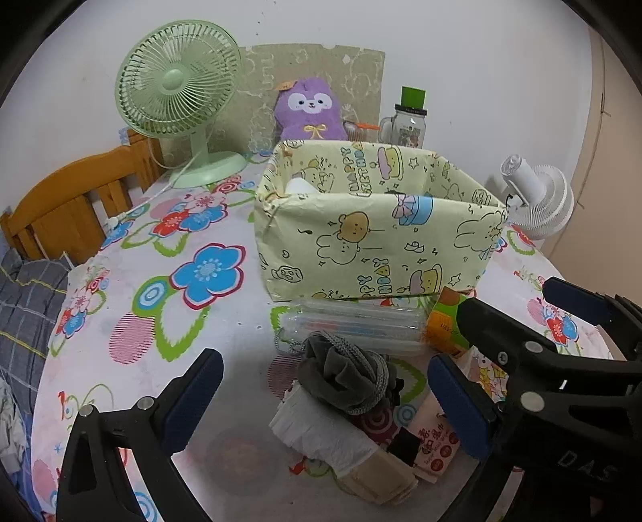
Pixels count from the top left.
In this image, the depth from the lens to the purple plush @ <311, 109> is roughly 0.40 meters.
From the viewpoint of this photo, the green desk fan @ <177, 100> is 0.25 meters away.
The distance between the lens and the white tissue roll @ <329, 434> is 0.12 meters.
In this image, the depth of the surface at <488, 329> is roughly 0.08 meters.
